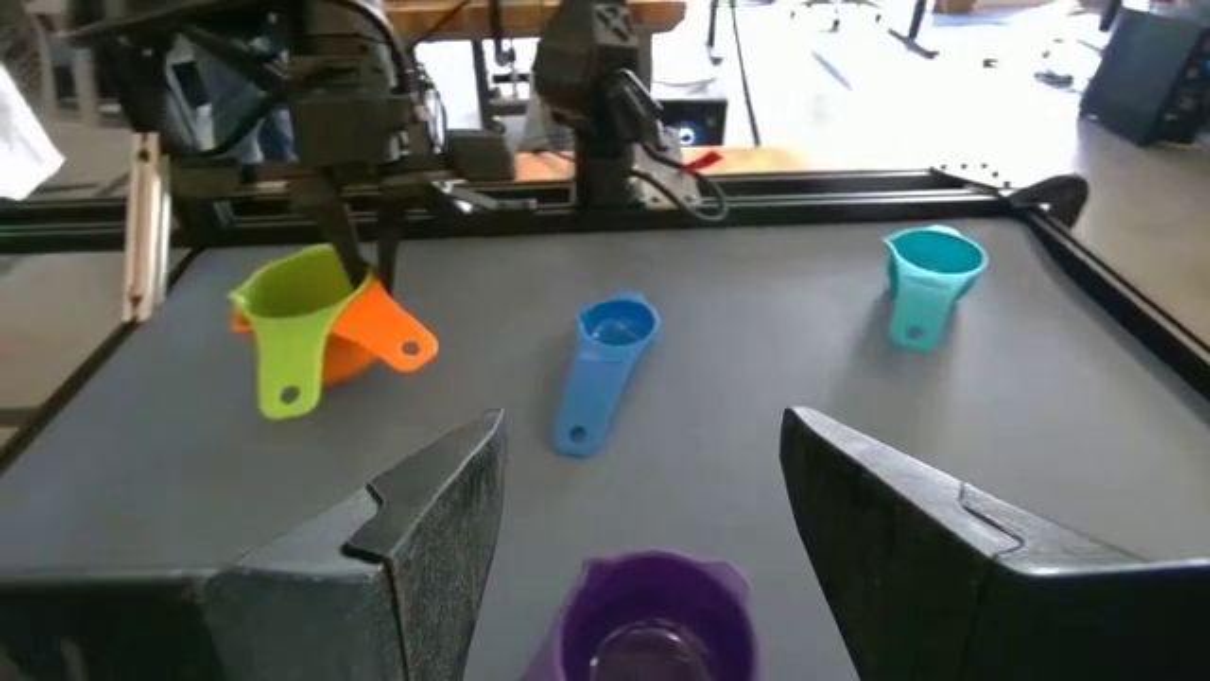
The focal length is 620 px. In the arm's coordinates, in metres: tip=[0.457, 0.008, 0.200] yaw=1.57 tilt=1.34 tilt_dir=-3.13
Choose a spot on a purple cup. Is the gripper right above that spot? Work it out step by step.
Purple cup: pixel (653, 623)
Spot straight below the gripper: below the picture
Error right in the picture ~ 0.006 m
Error up in the picture ~ 0.069 m
Picture right, in the arm's axes = (cos(yaw), sin(yaw)) = (cos(1.57), sin(1.57)) = (0.001, 1.000)
Picture up, in the arm's axes = (-sin(yaw), cos(yaw)) = (-1.000, 0.001)
Move = error right * picture right + error up * picture up = 0.006 * (0.001, 1.000) + 0.069 * (-1.000, 0.001) = (-0.069, 0.006) m
Goal = tip + move = (0.457, 0.008) + (-0.069, 0.006) = (0.388, 0.014) m
Length of the move = sqrt((-0.069)**2 + 0.006**2) = 0.069 m
Lined up (within 0.02 m)? 0.069 >= 0.02, so no
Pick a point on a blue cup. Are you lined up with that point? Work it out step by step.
Blue cup: pixel (938, 258)
Spot straight below the gripper: below the picture
Error right in the picture ~ 0.240 m
Error up in the picture ~ 0.337 m
Picture right, in the arm's axes = (cos(yaw), sin(yaw)) = (cos(1.57), sin(1.57)) = (0.001, 1.000)
Picture up, in the arm's axes = (-sin(yaw), cos(yaw)) = (-1.000, 0.001)
Move = error right * picture right + error up * picture up = 0.240 * (0.001, 1.000) + 0.337 * (-1.000, 0.001) = (-0.337, 0.240) m
Goal = tip + move = (0.457, 0.008) + (-0.337, 0.240) = (0.120, 0.248) m
Length of the move = sqrt((-0.337)**2 + 0.240**2) = 0.414 m
Lined up (within 0.02 m)? 0.414 >= 0.02, so no
